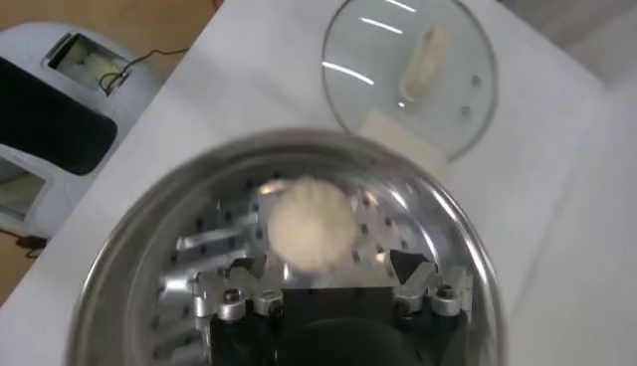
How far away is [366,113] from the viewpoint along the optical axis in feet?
1.59

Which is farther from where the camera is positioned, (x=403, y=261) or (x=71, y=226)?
(x=71, y=226)

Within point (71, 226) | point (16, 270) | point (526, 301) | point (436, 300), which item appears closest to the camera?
point (436, 300)

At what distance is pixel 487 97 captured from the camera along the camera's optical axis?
0.53 m

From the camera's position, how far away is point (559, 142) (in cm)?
54.6

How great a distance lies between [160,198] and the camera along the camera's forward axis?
241mm

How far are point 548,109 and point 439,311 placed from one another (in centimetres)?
55.0

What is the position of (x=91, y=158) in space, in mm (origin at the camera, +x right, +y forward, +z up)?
(-613, 867, 81)

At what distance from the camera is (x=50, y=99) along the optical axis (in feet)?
2.46

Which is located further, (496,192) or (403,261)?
(496,192)

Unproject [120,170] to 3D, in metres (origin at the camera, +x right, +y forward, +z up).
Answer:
(-0.257, 0.419, 0.024)

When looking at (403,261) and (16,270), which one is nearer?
(403,261)

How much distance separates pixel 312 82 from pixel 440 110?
0.20 metres

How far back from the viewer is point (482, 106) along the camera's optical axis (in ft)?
1.72

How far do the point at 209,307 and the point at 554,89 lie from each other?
64.7 centimetres

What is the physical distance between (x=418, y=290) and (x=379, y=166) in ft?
0.44

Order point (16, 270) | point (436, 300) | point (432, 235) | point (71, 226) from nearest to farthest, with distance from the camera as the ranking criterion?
point (436, 300) < point (432, 235) < point (71, 226) < point (16, 270)

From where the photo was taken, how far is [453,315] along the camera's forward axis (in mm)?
151

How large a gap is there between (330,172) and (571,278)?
485mm

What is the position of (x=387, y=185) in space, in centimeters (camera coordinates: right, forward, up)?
(5.7, 28.0, 0.3)

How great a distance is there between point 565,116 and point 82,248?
75.6 cm

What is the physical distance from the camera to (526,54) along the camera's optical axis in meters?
0.55

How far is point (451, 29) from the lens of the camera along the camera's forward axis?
52.7cm
